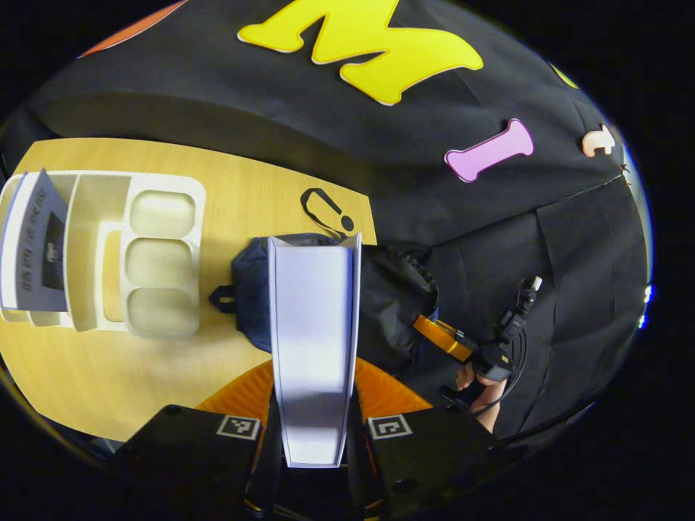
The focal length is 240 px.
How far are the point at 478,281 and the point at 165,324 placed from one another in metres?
0.973

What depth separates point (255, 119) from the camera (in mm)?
332

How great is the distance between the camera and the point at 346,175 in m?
0.601

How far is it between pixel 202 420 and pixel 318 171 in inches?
24.73

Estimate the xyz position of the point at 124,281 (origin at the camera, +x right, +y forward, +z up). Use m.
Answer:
(-0.253, 0.168, -0.027)

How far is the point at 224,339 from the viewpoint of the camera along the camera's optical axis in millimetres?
370

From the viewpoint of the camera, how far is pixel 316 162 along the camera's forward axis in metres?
0.527

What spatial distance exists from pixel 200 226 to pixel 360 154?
40.8 centimetres

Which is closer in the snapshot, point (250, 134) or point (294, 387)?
point (294, 387)

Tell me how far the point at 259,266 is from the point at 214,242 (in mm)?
115

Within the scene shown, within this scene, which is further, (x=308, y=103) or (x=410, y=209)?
(x=410, y=209)

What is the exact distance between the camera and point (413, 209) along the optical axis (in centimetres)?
68.1

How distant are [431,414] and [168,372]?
0.445m

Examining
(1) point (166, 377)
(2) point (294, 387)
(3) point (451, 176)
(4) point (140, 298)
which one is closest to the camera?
(2) point (294, 387)

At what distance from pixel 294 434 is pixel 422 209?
0.696 m

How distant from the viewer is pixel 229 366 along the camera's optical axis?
36.2 cm

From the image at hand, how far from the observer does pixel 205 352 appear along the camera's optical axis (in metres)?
0.336

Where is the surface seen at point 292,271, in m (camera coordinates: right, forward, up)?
(-0.023, 0.095, -0.005)

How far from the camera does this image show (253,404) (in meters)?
0.078

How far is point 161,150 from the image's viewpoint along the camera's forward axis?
33.9cm

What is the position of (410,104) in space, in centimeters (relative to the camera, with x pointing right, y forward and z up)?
(12.7, 31.7, 32.2)

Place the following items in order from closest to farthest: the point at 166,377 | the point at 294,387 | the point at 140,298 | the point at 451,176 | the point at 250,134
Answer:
the point at 294,387 < the point at 140,298 < the point at 166,377 < the point at 250,134 < the point at 451,176

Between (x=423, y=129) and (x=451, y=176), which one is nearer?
(x=423, y=129)
